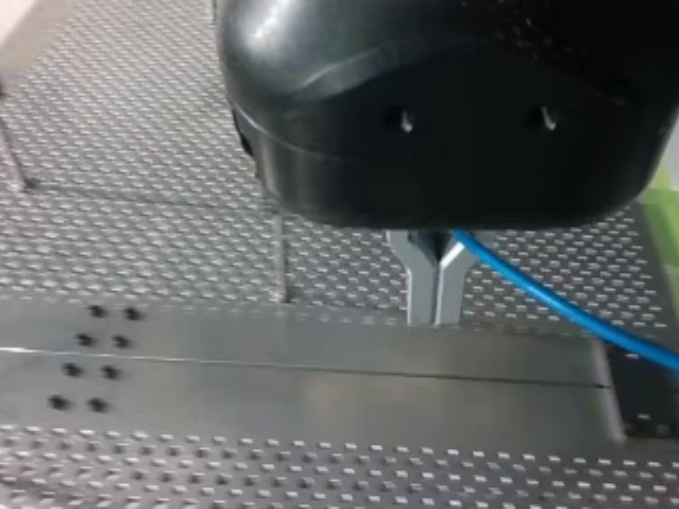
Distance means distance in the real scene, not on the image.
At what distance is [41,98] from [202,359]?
1.429ft

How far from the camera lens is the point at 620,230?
0.671 m

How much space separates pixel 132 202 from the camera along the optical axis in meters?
0.677

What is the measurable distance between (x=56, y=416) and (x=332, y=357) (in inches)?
8.57

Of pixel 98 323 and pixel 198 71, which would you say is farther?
pixel 198 71

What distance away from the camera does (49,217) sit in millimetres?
660

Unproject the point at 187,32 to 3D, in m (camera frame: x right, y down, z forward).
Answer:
(-0.207, -0.304, 0.912)

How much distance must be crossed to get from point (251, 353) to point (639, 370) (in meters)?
0.337

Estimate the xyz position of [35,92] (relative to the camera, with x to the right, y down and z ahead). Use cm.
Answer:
(-36.1, -19.3, 80.3)

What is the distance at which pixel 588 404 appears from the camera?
0.527m

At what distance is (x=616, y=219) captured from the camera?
0.683 m

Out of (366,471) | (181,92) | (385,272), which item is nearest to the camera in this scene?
(366,471)

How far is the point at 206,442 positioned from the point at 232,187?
0.293m

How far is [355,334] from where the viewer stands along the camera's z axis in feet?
1.873

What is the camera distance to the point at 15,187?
2.254ft

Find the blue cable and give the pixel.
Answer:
[588, 323]

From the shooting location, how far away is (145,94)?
80.9 centimetres

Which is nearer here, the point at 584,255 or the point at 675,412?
the point at 675,412
